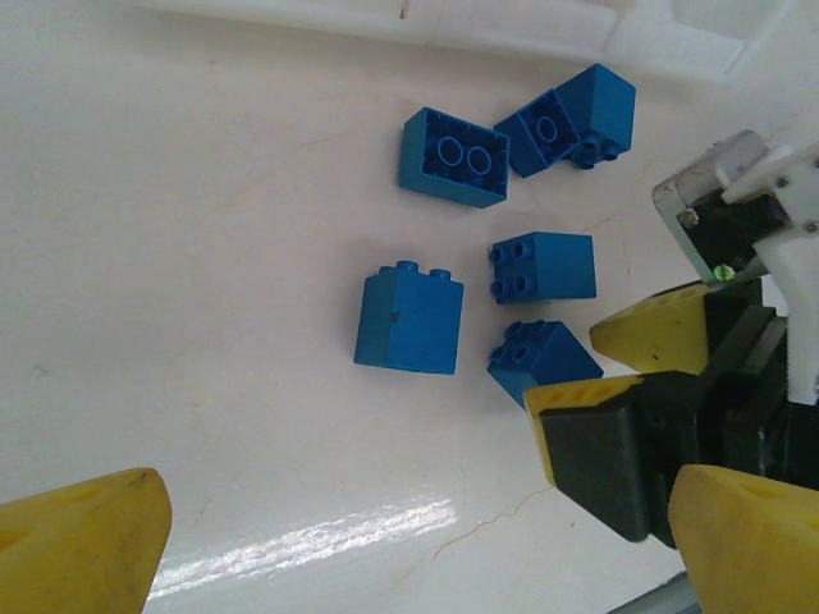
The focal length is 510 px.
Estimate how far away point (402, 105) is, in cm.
23.9
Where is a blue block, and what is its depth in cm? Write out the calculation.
Position in the image: (411, 307)
Opposite edges: (403, 368), (417, 264)
Apparent size = √((417 − 403)² + (368 − 264)²) = 105 px
Actual size ≈ 4.3 cm
Distance from the camera = focal length × actual size ÷ apparent size = 510 × 4.3 ÷ 105 = 20.9 cm
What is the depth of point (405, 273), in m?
0.197
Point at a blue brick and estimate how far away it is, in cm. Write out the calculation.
Position in the image: (539, 265)
Opposite edges: (494, 269), (593, 263)
Apparent size = √((593 − 494)² + (269 − 263)²) = 99 px
Actual size ≈ 4.8 cm
Distance from the camera = focal length × actual size ÷ apparent size = 510 × 4.8 ÷ 99 = 24.7 cm
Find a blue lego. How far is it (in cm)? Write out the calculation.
Position in the image: (539, 354)
Opposite edges: (507, 392), (572, 336)
Apparent size = √((572 − 507)² + (392 − 336)²) = 86 px
Actual size ≈ 4.1 cm
Distance from the camera = focal length × actual size ÷ apparent size = 510 × 4.1 ÷ 86 = 24.3 cm
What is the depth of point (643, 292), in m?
0.316
